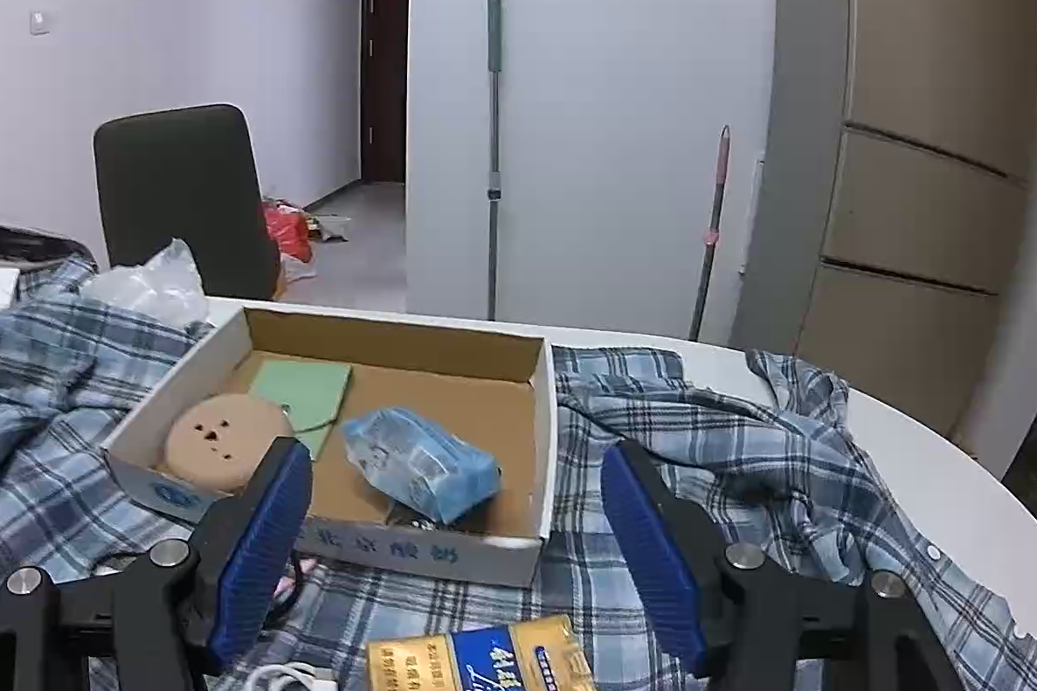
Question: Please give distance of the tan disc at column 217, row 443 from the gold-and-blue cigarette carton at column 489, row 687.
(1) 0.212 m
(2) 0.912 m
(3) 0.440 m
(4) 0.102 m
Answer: 1

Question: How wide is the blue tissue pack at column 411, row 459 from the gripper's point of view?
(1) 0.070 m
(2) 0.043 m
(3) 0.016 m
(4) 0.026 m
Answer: 2

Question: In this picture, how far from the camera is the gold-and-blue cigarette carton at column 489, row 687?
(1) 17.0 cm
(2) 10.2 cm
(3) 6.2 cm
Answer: 1

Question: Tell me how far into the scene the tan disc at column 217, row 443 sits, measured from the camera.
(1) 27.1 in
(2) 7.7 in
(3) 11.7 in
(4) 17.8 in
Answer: 3

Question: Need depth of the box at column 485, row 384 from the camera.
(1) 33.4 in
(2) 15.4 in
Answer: 2

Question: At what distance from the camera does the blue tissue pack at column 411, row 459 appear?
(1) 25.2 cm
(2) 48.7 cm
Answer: 1

